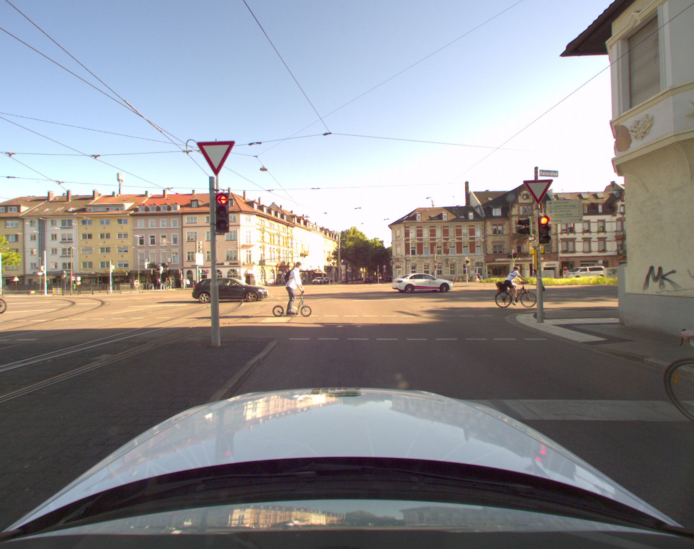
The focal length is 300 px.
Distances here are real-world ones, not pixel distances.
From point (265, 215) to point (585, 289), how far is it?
175 ft

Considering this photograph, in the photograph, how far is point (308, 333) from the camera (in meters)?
7.61

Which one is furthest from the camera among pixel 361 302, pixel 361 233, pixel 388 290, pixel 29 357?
pixel 361 233

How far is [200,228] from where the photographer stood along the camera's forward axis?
5672 centimetres

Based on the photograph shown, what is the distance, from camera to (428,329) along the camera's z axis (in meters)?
8.30

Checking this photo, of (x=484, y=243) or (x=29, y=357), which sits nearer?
(x=29, y=357)

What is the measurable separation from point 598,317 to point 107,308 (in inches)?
807

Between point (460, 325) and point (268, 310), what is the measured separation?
741 centimetres

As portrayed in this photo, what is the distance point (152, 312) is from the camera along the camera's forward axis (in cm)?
1266

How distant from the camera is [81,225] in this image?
184 ft

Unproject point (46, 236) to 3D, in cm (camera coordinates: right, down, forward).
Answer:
(-5856, -727, 5546)

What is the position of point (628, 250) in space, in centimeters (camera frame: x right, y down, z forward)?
(696, -58, 787)

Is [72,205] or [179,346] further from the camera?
[72,205]

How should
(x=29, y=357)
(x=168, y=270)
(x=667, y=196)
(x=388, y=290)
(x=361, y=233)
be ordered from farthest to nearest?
(x=361, y=233) → (x=168, y=270) → (x=388, y=290) → (x=667, y=196) → (x=29, y=357)

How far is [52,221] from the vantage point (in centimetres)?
5579

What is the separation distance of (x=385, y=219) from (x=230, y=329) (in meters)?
16.9

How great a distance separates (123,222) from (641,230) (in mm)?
74317

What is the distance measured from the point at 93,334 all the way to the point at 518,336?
35.0 ft

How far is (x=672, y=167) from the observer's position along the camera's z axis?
22.1 feet

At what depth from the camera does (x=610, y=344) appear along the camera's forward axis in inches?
253

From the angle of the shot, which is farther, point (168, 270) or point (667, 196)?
point (168, 270)

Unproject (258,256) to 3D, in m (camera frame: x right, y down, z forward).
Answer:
(-17.95, -3.62, 59.73)

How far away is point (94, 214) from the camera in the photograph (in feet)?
181
